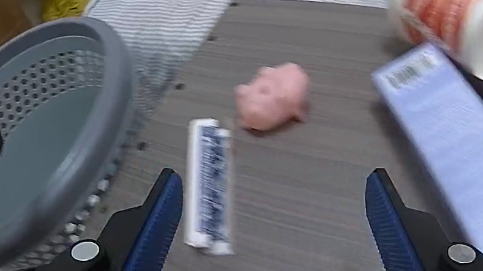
Q: If the pink pig toy at (273, 98) is nudged a bit to the left in the camera view, does the horizontal gap between it and the red-and-white paper cup at (443, 1) shrink?
A: no
Q: Where would you grab the grey perforated bin at (55, 90), its left or right side, to pull it out toward the nearest side edge of the image?
A: left
Q: Tallying items from right to left across the image, does the pink pig toy at (273, 98) get tallied before the red-and-white paper cup at (443, 1)?
A: no
Q: From the viewpoint of someone looking back toward the camera, is the grey perforated bin at (55, 90) on their left or right?
A: right
